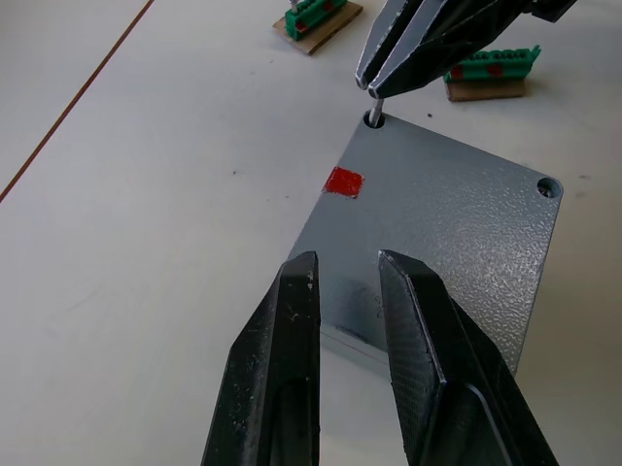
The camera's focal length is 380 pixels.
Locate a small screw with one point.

(376, 104)

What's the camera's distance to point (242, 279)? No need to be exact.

7 inches

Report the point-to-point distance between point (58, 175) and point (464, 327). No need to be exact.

8 inches

